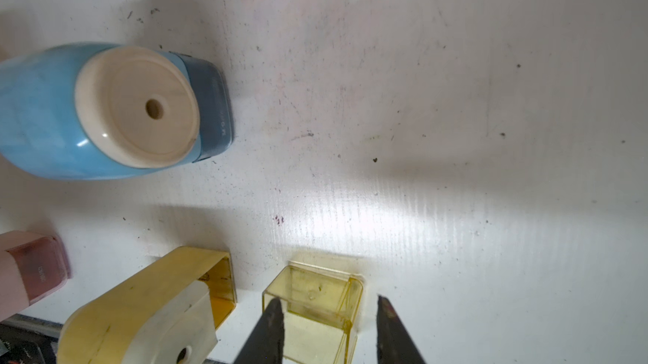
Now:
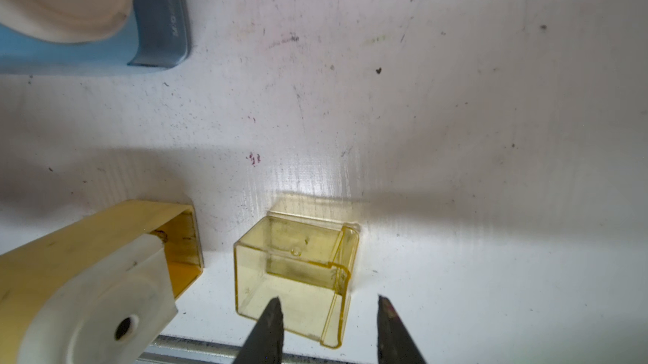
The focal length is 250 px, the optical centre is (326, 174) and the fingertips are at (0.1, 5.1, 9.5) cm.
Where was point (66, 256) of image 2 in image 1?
[143, 298]
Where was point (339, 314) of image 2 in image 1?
[344, 352]
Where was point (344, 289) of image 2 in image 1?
[350, 328]
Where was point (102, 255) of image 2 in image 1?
[167, 299]
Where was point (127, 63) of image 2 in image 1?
[192, 162]
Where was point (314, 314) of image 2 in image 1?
[325, 351]
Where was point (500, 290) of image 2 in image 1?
[487, 340]
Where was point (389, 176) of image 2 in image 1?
[386, 239]
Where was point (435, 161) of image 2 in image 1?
[423, 230]
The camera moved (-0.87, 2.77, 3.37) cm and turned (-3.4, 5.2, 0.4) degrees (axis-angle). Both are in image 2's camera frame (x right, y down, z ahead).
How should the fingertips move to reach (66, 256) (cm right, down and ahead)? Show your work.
Same point in image 1: (143, 298)
Lens distortion: small
With the camera's turn undone = (143, 298) rotated by (3.4, -5.2, -0.4) degrees = (113, 290)
Shift in x = 113 - 66 = 47 px
Pixels from centre = 113 - 326 = -213 px
Depth = (focal length × move right - pixels from centre × move ahead) / shift = (250 × (-0.87) - (-213) × 3.37) / 47 = (-217.5 - (-717.81)) / 47 = 500.31 / 47 = 10.6 cm
Right of the camera ≈ -11.1 cm
Down from the camera ≈ 3.2 cm
From the fingertips = (right, down, depth) - fingertips = (-11.1, 3.2, 10.6) - (0.1, 5.1, 9.5) = (-11.2, -1.9, 1.1) cm
If I closed now, would that point be between the fingertips? no
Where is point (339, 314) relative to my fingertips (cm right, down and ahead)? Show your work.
Same point in image 1: (344, 352)
Lens distortion: small, but non-square pixels can throw off triangulation
Depth by eye ≈ 13.4 cm
Right of the camera ≈ 0.7 cm
Down from the camera ≈ 7.0 cm
From the fingertips = (right, down, depth) - fingertips = (0.7, 7.0, 13.4) - (0.1, 5.1, 9.5) = (0.6, 1.9, 3.9) cm
If I closed now, would that point be between the fingertips? no
